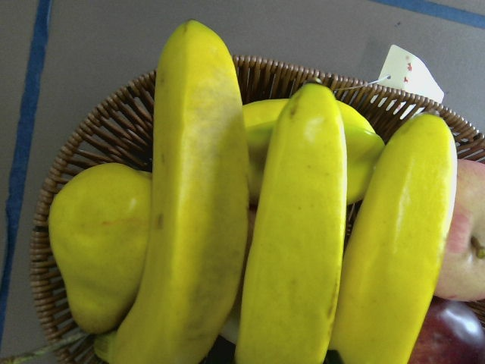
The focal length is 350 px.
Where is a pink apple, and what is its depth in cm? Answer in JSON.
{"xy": [462, 276], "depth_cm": 18.7}
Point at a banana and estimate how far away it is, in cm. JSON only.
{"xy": [392, 257], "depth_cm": 14.9}
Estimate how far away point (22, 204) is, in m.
0.23
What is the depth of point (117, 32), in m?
0.23
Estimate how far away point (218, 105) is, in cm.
15.5
